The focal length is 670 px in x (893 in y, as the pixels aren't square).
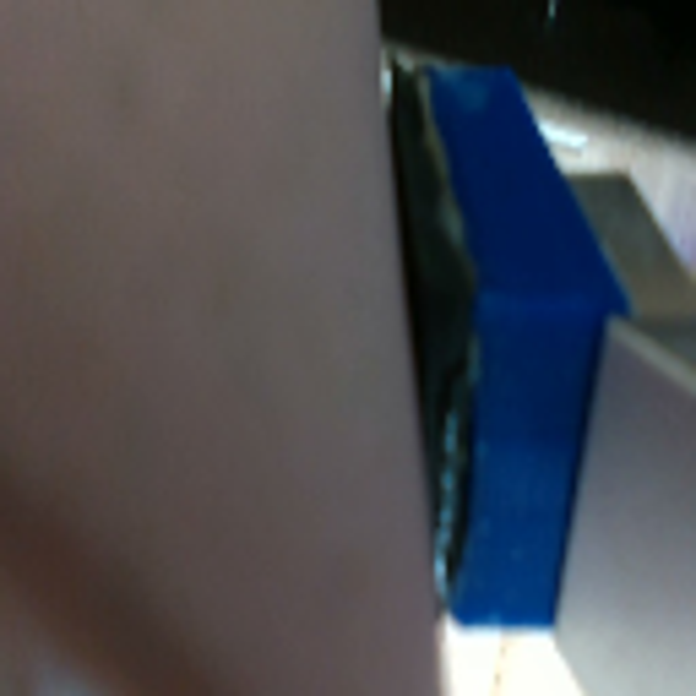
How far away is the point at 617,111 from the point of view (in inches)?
25.09

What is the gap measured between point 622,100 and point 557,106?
2.33 inches

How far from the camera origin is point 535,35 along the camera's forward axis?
61.8cm

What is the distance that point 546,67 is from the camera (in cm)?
62.6

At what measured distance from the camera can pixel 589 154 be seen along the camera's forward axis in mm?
654

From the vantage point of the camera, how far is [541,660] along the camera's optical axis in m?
0.854

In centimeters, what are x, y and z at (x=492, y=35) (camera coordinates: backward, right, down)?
(-61.8, 13.1, -21.3)

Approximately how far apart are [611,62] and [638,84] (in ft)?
0.102

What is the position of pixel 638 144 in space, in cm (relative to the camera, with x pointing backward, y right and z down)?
(-64.9, 27.8, -14.5)

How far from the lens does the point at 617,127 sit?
645 mm

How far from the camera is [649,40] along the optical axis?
0.619 m

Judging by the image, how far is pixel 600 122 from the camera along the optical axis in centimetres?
64.4

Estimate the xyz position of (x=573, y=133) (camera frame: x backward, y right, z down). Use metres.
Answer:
(-0.647, 0.215, -0.153)

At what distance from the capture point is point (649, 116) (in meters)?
0.639
